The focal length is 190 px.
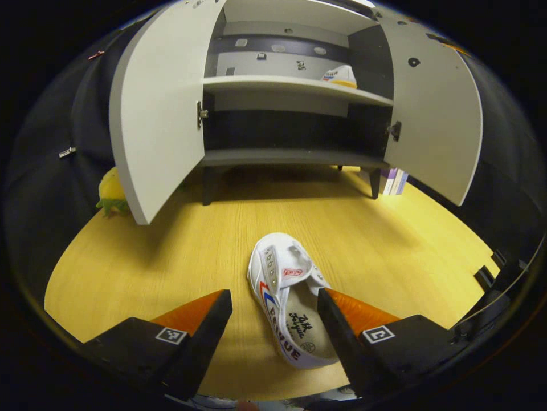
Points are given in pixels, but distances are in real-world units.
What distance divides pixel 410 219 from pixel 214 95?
69.6 cm

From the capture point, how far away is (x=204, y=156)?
1.181ft

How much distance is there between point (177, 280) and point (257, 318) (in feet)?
0.442

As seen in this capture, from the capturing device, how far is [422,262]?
261 millimetres

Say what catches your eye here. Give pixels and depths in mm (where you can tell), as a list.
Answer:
- white canvas shoe (289, 297)
- shoe cabinet (297, 92): 387 mm

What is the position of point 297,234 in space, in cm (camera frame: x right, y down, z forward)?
(4.5, 6.2, 33.9)

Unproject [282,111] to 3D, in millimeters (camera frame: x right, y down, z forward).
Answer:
(30, -347, 522)

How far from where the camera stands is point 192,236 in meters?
0.319

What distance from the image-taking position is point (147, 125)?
13.0cm

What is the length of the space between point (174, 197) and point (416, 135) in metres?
0.621

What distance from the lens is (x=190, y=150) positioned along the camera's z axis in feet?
0.869

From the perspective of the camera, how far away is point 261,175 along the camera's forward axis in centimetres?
58.6

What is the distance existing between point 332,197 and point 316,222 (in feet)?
0.459

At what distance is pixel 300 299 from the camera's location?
0.201 m

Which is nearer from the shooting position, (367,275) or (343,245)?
(367,275)

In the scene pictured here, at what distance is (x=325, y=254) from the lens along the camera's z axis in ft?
0.960

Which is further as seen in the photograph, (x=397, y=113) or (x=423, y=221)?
(x=423, y=221)

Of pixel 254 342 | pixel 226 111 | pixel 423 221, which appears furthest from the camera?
pixel 226 111
